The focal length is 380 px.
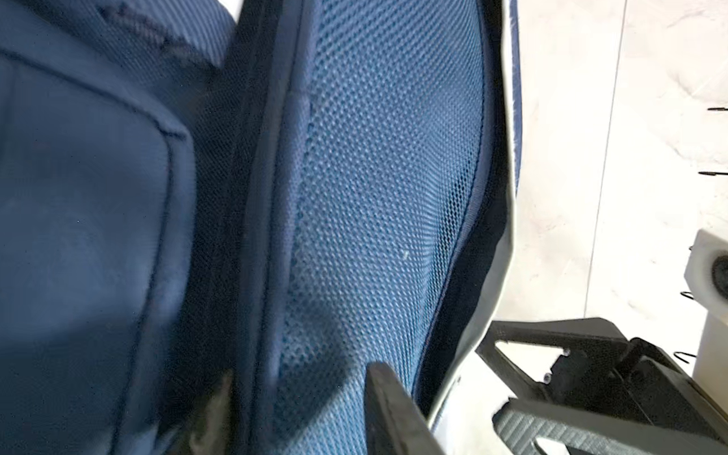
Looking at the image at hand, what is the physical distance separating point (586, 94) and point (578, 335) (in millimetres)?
531

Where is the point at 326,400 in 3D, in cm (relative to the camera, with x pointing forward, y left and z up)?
(9.5, 1.0, -3.8)

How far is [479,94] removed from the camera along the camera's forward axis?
14.9 centimetres

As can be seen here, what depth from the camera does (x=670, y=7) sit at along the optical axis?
57.0 cm

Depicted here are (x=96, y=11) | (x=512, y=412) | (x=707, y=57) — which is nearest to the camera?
(x=96, y=11)

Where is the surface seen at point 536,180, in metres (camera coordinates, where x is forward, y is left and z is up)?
(0.688, -0.280, 0.079)

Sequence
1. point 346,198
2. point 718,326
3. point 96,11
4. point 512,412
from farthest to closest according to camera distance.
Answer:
point 718,326
point 512,412
point 346,198
point 96,11

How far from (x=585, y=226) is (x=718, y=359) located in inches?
20.13

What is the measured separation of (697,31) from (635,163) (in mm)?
175

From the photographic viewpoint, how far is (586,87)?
632mm

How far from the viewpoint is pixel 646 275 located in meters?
0.644

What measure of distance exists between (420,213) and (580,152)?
628mm

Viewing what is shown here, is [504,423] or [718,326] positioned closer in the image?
[504,423]

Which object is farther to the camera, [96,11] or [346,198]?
[346,198]

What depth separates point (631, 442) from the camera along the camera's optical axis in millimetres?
161

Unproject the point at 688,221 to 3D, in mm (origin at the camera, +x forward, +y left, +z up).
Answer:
(610, -439, 15)

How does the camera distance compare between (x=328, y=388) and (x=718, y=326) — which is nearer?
(x=328, y=388)

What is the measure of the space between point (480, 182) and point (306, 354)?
0.105 metres

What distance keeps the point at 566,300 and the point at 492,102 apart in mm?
620

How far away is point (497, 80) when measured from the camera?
0.164 metres

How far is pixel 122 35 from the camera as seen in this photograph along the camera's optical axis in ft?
0.182

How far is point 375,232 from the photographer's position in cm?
10.3

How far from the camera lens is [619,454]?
16.2 cm
